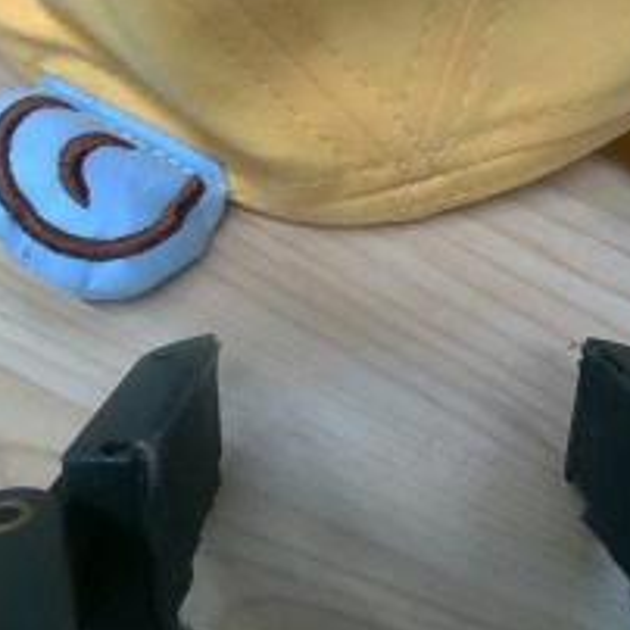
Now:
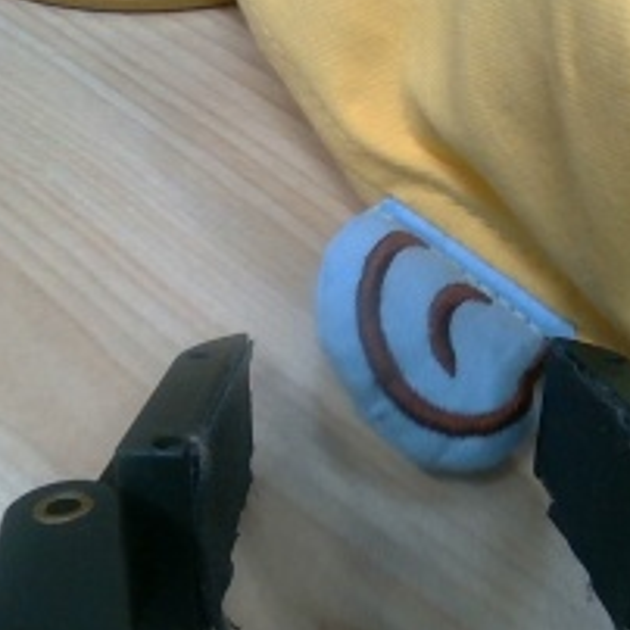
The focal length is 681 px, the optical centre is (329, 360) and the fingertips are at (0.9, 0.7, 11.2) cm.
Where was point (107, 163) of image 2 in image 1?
out of view
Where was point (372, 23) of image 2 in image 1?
out of view
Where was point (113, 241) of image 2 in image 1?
out of view
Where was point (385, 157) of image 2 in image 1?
[20, 32]
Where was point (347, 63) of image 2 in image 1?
out of view
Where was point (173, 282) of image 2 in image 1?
out of view
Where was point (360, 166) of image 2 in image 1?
[7, 47]
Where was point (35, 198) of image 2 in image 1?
out of view
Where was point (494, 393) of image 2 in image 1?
[131, 218]
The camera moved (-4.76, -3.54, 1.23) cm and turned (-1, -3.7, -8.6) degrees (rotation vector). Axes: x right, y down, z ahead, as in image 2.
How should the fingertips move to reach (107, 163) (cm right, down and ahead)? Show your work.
Match in image 1: out of view, so can't triangulate
Estimated depth ~ 14.4 cm
Right of the camera = (x - centre x) * depth / focal length = (107 - 329) * 14.4 / 681 = -4.7 cm
Down from the camera = (y - centre y) * depth / focal length = (163 - 360) * 14.4 / 681 = -4.2 cm
From the fingertips = (right, down, depth) - fingertips = (-4.7, -4.2, 14.4) - (0.9, 0.7, 11.2) = (-5.6, -4.9, 3.2) cm
Between the fingers? no
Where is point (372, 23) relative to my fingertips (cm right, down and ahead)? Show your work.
Match in image 1: out of view, so can't triangulate
Estimated depth ~ 13.0 cm
Right of the camera = (x - centre x) * depth / focal length = (372 - 329) * 13.0 / 681 = 0.8 cm
Down from the camera = (y - centre y) * depth / focal length = (23 - 360) * 13.0 / 681 = -6.4 cm
From the fingertips = (right, down, depth) - fingertips = (0.8, -6.4, 13.0) - (0.9, 0.7, 11.2) = (-0.1, -7.1, 1.8) cm
Between the fingers? no
